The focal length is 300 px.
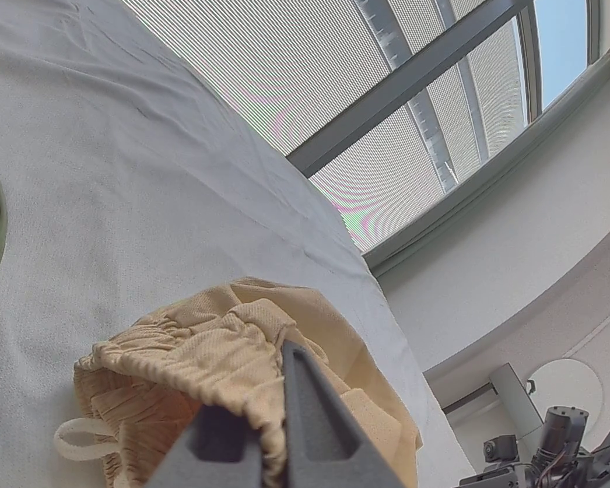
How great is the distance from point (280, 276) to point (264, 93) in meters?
0.982

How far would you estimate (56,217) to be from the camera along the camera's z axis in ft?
0.668

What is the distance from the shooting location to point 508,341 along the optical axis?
2.204 meters

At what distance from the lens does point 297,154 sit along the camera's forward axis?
4.969ft

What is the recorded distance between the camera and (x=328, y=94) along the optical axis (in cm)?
133.5

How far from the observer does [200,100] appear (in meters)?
0.760

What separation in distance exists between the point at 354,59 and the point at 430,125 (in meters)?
0.613

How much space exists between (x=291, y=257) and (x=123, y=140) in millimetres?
407

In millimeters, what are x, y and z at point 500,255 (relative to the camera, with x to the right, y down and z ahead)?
(1308, 113, 1879)

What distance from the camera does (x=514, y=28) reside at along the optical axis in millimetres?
1295

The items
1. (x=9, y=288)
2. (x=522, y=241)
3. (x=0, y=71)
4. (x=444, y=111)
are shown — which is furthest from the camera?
(x=522, y=241)

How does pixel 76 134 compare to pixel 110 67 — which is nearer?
pixel 76 134

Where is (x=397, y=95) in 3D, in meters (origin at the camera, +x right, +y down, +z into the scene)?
(0.461, -0.693, 1.317)

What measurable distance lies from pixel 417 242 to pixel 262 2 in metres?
1.776

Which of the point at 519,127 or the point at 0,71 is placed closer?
the point at 0,71

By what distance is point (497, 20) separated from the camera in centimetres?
114.5

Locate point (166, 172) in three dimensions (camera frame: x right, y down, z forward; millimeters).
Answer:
(-199, -100, 396)

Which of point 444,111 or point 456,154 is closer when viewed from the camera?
point 444,111

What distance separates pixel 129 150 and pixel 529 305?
2255 millimetres

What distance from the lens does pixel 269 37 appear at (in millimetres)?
1012

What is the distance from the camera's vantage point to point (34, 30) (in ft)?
0.794

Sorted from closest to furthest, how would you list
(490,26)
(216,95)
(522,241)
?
1. (216,95)
2. (490,26)
3. (522,241)

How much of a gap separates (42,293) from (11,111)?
0.613 feet
